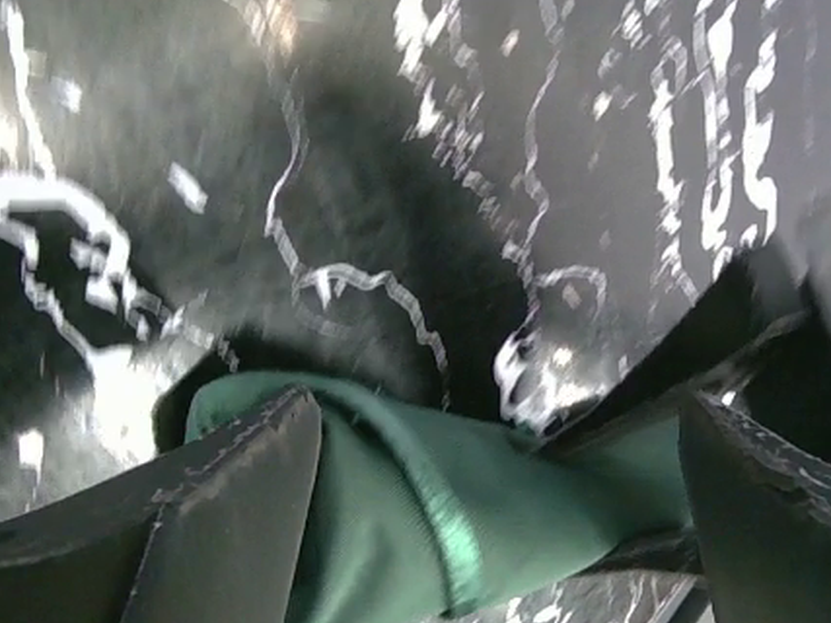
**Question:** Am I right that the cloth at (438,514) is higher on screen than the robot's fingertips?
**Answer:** No.

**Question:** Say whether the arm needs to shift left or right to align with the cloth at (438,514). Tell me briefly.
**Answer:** Left!

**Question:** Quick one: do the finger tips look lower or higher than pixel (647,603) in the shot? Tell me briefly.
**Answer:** In the shot, the finger tips appear higher than pixel (647,603).

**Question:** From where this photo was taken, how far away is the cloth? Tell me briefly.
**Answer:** About 7.0 inches.

